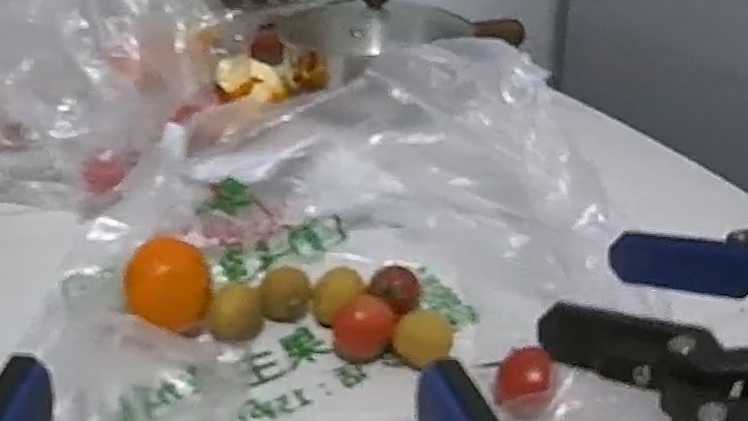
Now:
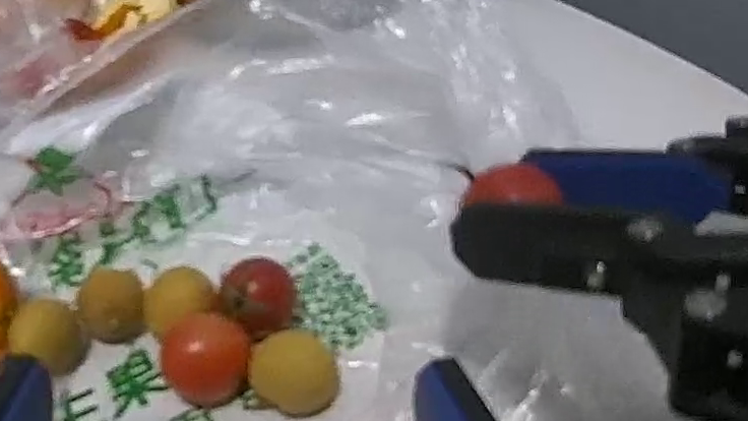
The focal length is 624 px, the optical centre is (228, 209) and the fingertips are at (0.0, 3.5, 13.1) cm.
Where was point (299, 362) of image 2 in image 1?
[429, 333]
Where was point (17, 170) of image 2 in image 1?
[201, 191]
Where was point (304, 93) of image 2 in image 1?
[420, 159]
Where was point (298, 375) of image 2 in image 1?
[429, 342]
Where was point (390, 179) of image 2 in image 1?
[478, 225]
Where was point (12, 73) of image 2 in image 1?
[169, 119]
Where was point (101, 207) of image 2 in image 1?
[264, 227]
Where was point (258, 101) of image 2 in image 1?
[386, 161]
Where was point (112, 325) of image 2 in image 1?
[291, 304]
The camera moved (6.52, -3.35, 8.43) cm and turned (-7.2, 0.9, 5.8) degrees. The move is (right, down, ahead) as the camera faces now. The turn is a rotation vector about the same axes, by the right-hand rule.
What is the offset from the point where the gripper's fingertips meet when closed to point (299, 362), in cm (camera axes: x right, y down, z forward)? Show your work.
Same point in image 1: (429, 333)
Lens distortion: small
With the camera's turn undone = (429, 333) rotated by (7.2, -0.9, -5.8) degrees = (423, 233)
Parallax in y = 233 − 362 = -129 px
Pixels from centre = 233 − 209 = 24 px
Depth = (focal length × move down − pixels from centre × move ahead) / parallax = (624 × (-3.35) − 24 × 8.43) / (-129) = (-2090.4 − 202.32) / (-129) = -2292.72 / (-129) = 17.8 cm
Right of the camera ≈ 2.1 cm
Down from the camera ≈ 4.5 cm
From the fingertips = (right, down, depth) − fingertips = (2.1, 4.5, 17.8) − (0.0, 3.5, 13.1) = (2.1, 1.0, 4.7) cm
Between the fingers? no
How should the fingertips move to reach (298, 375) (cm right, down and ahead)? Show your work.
Same point in image 1: (429, 342)
Lens distortion: small
With the camera's turn undone = (429, 342) rotated by (7.2, -0.9, -5.8) degrees = (423, 242)
Parallax in y = 242 − 375 = -133 px
Pixels from centre = 242 − 209 = 33 px
Depth = (focal length × move down − pixels from centre × move ahead) / parallax = (624 × (-3.35) − 33 × 8.43) / (-133) = (-2090.4 − 278.19) / (-133) = -2368.59 / (-133) = 17.8 cm
Right of the camera ≈ 2.0 cm
Down from the camera ≈ 4.9 cm
From the fingertips = (right, down, depth) − fingertips = (2.0, 4.9, 17.8) − (0.0, 3.5, 13.1) = (2.0, 1.4, 4.7) cm
Between the fingers? no
